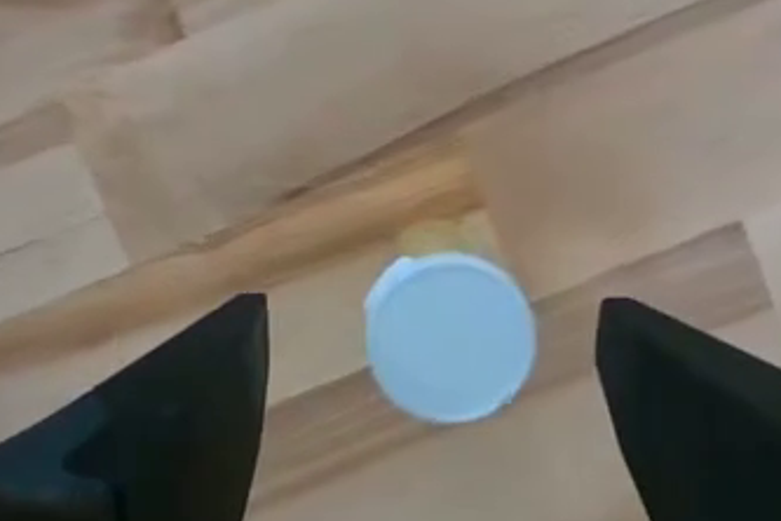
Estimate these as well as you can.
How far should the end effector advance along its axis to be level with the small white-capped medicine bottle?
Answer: 0.7cm
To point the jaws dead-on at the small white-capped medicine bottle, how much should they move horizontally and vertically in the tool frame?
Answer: Right: 0.2cm and down: 0.5cm
